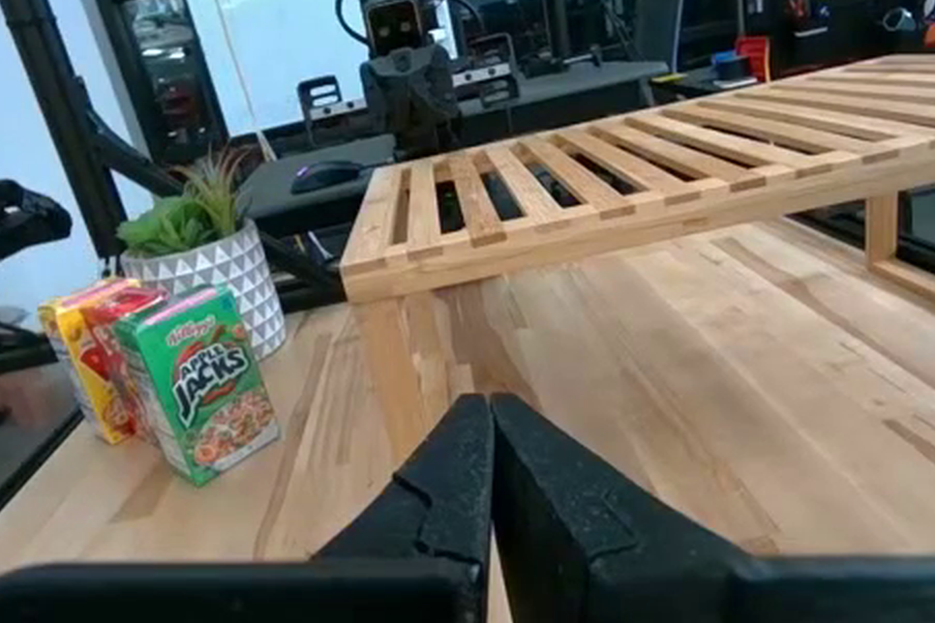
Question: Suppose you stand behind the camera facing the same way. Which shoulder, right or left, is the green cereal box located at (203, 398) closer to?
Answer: Left

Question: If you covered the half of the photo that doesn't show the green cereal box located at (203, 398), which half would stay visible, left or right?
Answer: Left

